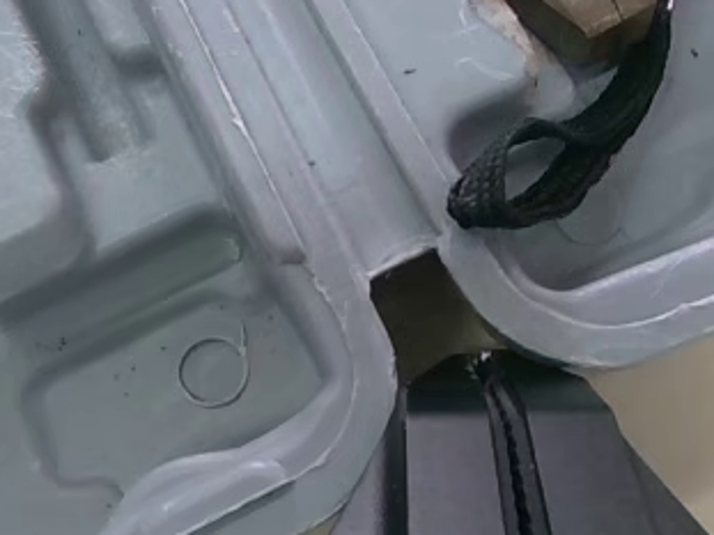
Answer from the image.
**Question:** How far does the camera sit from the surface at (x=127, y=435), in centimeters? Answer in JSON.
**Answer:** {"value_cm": 10}

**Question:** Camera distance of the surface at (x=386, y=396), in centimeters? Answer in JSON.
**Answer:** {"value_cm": 8}

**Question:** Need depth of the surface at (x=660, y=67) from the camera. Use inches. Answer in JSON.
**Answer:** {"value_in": 4}

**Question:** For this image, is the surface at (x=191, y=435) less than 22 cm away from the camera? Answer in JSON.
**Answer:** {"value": true}

